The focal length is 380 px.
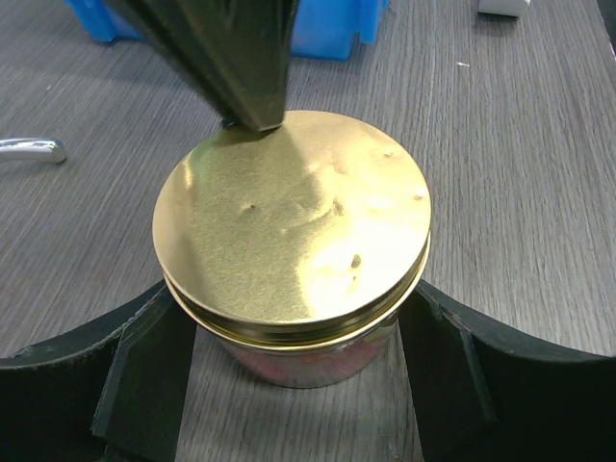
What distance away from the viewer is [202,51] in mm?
95

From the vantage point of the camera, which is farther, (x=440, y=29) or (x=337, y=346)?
(x=440, y=29)

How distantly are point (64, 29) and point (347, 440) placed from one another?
1.159 feet

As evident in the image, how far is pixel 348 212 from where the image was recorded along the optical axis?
0.344ft

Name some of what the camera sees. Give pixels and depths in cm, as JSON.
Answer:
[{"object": "jar", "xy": [289, 366], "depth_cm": 11.3}]

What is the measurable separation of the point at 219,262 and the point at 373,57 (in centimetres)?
21.3

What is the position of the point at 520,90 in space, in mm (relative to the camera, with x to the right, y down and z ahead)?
(130, -88, 230)

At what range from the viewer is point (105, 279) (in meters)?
0.176

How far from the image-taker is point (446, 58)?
0.252 metres

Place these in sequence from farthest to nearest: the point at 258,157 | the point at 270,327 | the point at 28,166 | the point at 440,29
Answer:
1. the point at 440,29
2. the point at 28,166
3. the point at 258,157
4. the point at 270,327

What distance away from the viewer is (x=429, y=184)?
0.195 metres

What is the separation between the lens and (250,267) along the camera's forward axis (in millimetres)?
98

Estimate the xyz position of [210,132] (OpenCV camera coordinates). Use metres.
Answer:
(-0.059, -0.060, 0.225)

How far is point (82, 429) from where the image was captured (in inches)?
2.61

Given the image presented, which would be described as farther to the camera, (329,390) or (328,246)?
(329,390)

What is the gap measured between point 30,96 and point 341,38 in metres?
0.212

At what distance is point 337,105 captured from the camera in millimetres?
231

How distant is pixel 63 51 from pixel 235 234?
0.276m
